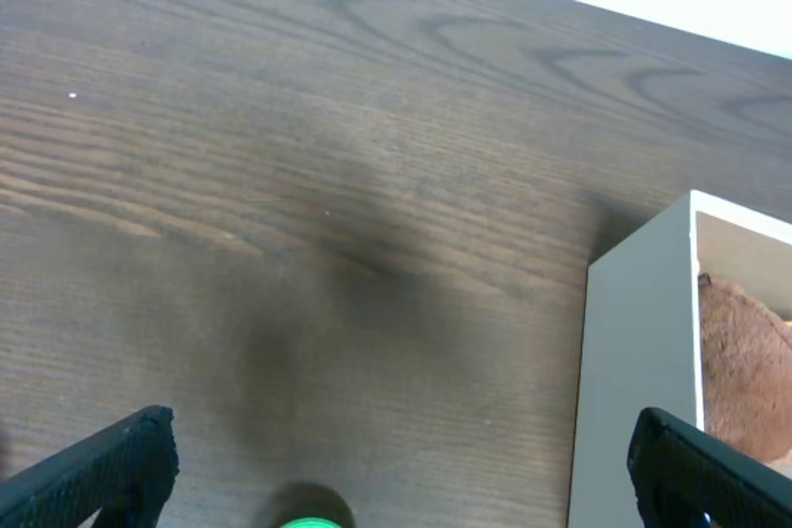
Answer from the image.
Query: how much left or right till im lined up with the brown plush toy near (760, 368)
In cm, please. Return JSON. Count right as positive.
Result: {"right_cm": 18.9}
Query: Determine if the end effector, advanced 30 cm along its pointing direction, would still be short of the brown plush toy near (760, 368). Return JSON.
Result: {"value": false}
